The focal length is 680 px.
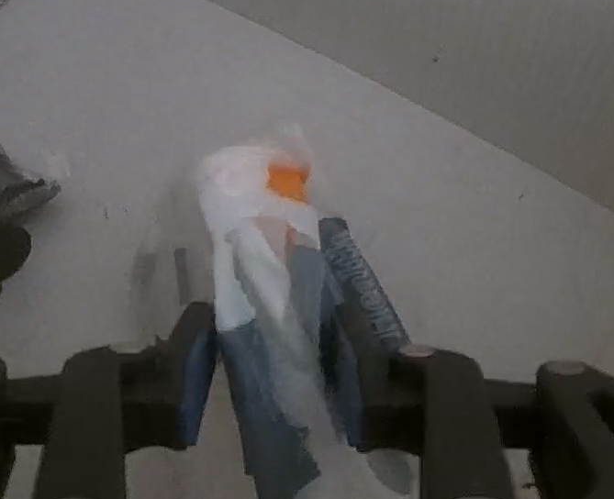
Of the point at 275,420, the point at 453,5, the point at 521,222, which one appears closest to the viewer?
the point at 275,420

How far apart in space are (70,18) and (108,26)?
0.018 meters

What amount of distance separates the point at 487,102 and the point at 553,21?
4.4 centimetres

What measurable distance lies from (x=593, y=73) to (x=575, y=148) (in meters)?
0.033

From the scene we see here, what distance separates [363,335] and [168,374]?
32 mm

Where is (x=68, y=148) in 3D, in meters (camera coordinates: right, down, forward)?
(-0.084, -0.034, 0.228)

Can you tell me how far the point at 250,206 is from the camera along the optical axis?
0.446 feet

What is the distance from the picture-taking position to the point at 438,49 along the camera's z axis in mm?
215

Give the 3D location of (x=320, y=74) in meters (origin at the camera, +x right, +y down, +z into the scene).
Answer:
(0.005, -0.063, 0.242)

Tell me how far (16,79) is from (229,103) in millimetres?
84

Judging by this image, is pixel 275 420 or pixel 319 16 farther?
pixel 319 16

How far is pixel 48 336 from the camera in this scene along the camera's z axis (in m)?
0.204

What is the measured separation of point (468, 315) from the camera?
0.682 ft

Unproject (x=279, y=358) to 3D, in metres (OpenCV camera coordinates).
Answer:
(-0.005, 0.019, 0.118)

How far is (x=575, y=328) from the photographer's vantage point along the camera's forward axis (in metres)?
0.208

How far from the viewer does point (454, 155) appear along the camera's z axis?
0.759ft

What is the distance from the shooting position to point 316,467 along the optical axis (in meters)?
0.117

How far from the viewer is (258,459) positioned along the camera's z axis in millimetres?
117

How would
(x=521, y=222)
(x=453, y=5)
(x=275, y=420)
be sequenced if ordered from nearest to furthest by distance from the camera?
(x=275, y=420) < (x=453, y=5) < (x=521, y=222)

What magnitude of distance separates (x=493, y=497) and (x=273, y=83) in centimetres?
19.9

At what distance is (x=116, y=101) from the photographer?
0.236 metres

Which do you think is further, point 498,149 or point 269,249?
point 498,149

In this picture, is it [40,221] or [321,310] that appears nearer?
[321,310]
